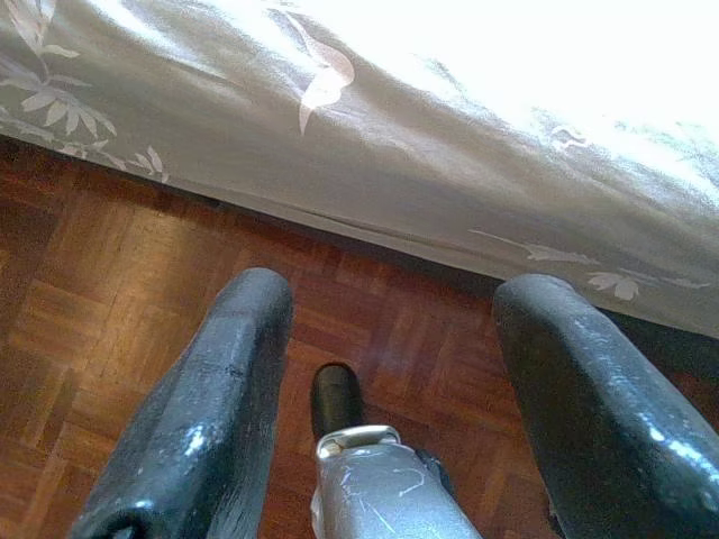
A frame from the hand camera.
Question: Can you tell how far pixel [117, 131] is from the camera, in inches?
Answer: 15.0 in

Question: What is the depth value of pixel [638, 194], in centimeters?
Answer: 26.4 cm

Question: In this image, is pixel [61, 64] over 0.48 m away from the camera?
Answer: no

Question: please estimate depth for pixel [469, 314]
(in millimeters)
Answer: 687 mm

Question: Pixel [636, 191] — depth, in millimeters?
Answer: 264 mm

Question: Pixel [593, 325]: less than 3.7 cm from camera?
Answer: no

